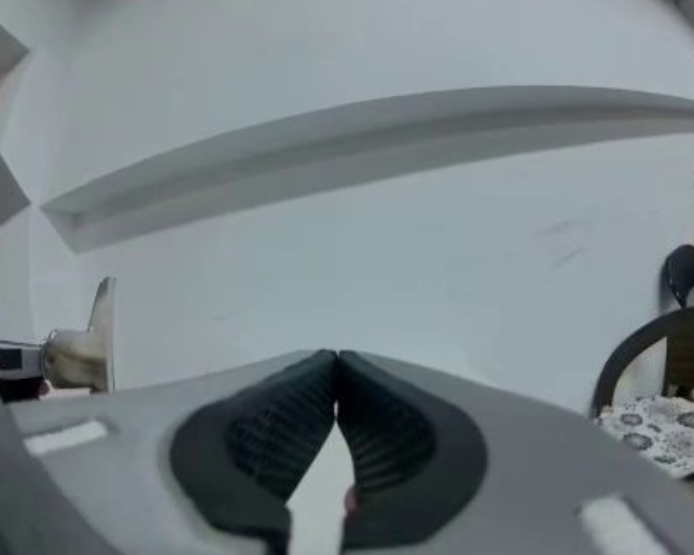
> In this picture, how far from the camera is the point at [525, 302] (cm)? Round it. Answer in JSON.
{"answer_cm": 71}
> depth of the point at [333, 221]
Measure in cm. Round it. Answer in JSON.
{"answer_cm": 69}
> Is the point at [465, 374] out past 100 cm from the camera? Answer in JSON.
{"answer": false}
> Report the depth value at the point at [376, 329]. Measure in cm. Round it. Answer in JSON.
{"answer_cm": 70}
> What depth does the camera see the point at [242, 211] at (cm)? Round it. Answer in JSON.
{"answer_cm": 69}
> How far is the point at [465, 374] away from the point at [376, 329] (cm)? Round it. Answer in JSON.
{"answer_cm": 29}
